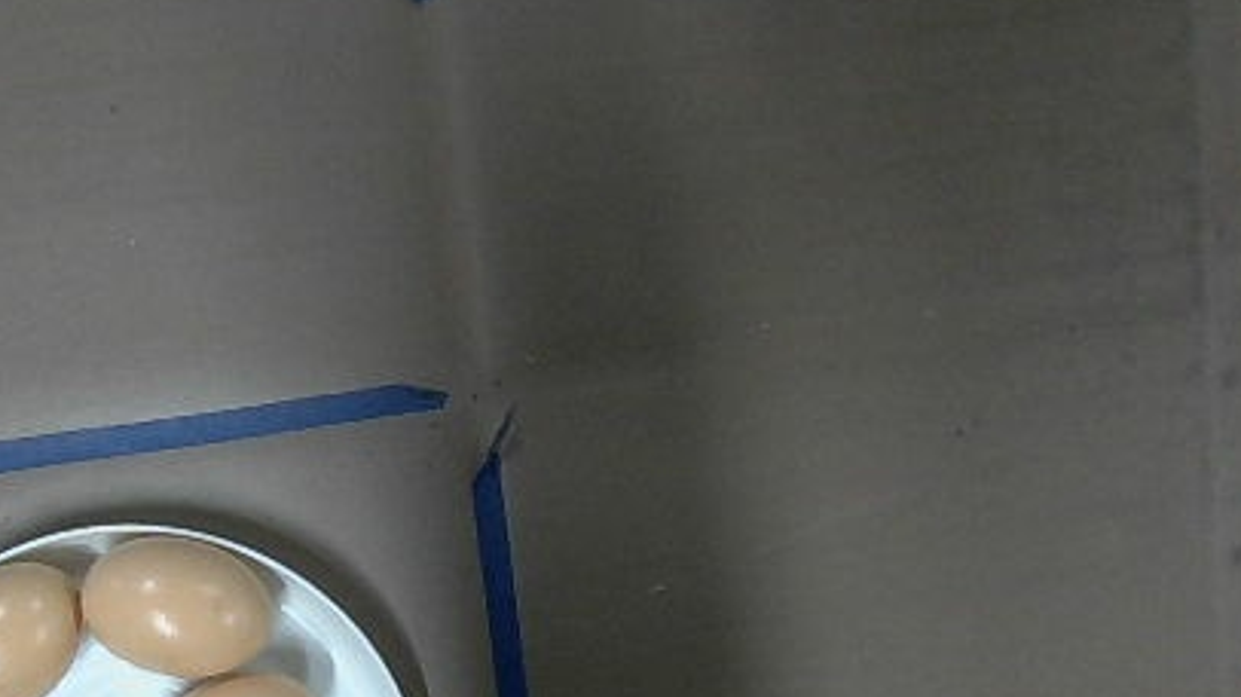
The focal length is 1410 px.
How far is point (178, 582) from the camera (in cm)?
42.1
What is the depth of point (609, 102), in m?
0.44
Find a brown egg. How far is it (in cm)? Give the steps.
Location: (175, 606)
Edges: (86, 575), (266, 634)
Span in the image = √((266 - 86)² + (634 - 575)²) = 189 px
Real span ≈ 5.7 cm
Distance from the camera = focal length × real span / span in the image = 1410 × 5.7 / 189 = 42.5 cm
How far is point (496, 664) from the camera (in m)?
0.46
